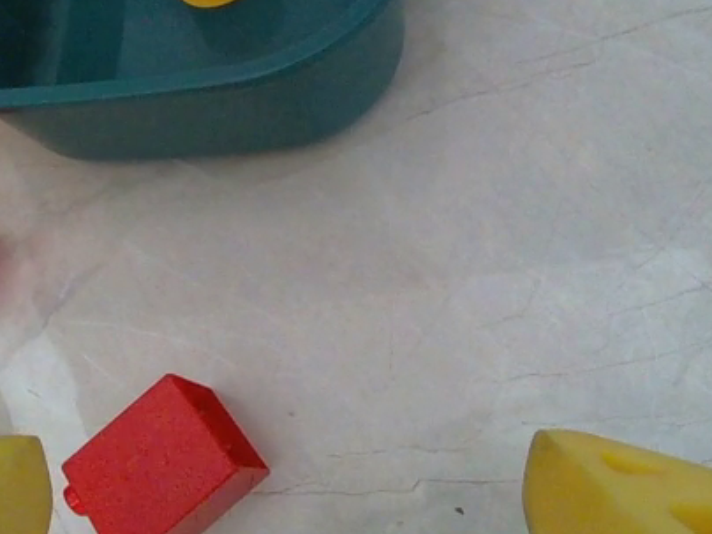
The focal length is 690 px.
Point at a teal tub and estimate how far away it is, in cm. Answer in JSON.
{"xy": [37, 16], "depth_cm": 27.1}
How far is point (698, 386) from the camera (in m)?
0.176
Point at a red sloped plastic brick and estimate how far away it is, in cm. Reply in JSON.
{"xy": [173, 460], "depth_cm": 17.3}
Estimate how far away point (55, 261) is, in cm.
24.1
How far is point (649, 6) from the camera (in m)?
0.219
